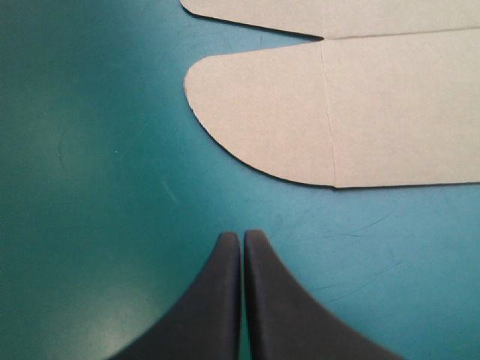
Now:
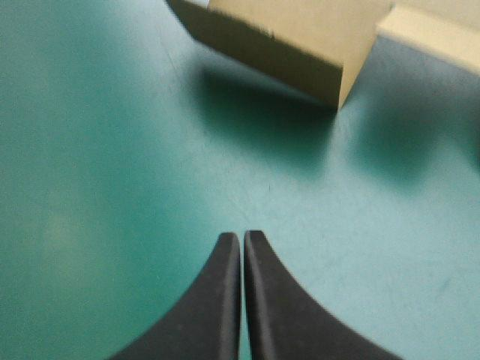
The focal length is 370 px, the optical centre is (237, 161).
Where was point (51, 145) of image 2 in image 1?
out of view
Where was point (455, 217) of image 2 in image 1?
out of view
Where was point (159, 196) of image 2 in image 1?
[117, 52]
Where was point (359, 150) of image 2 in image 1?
out of view
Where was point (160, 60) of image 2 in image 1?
out of view
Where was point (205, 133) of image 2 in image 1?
out of view
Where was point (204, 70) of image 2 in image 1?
out of view
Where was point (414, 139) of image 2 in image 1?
out of view
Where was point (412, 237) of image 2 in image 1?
[458, 98]
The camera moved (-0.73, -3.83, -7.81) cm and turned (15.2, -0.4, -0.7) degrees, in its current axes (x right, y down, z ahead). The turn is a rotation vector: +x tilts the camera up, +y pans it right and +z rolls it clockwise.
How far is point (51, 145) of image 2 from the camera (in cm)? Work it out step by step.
In image 1: out of view, so can't triangulate
Estimated depth ~ 38.6 cm
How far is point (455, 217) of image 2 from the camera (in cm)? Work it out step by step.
In image 1: out of view, so can't triangulate
Estimated depth ~ 31.4 cm
